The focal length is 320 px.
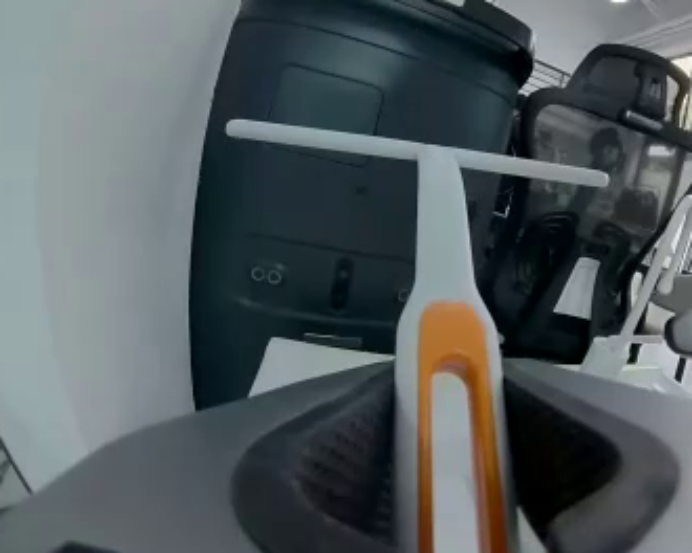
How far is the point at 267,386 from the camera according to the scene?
363mm

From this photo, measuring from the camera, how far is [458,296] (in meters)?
0.094

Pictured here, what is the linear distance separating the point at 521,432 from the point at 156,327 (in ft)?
1.396

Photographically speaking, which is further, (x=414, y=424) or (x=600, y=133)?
(x=600, y=133)

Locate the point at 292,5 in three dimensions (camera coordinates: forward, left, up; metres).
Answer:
(0.362, 0.102, 0.376)

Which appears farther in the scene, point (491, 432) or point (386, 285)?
point (386, 285)

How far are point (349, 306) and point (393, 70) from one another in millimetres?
374

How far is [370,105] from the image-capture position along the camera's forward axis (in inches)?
16.10

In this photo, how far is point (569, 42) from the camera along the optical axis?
364.1cm

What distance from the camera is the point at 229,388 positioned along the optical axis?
58.0 centimetres

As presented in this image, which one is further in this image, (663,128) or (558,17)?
(558,17)

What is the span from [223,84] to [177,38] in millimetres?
175

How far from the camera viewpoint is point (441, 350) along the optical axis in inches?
3.42

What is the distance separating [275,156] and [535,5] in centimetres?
626.2

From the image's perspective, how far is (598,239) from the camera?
577 mm

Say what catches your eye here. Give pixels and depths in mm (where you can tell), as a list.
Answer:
- dark bin (336,223): 474 mm
- long white blade (399,145)
- squeegee (435,241): 103 mm

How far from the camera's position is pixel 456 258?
0.325ft

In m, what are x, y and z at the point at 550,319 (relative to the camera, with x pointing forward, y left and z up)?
(0.677, -0.489, -0.127)
